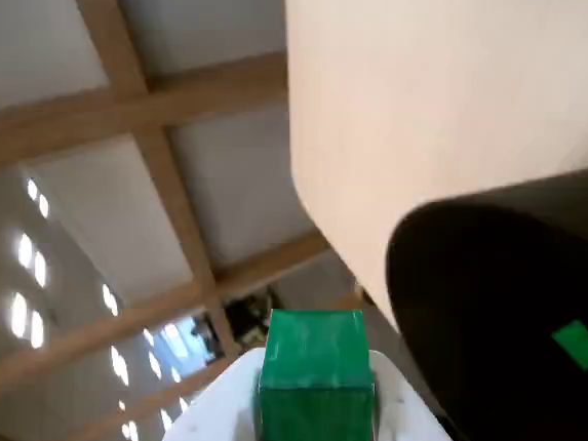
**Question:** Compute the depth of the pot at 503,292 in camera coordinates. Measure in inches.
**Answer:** 7.9 inches.

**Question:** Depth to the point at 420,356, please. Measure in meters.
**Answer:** 0.190 meters.

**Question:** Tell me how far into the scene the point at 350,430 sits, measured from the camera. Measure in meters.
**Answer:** 0.092 meters.

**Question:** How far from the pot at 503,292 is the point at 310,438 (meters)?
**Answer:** 0.154 meters.

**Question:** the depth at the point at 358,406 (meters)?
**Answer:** 0.091 meters.

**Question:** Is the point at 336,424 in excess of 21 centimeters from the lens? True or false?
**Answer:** False.

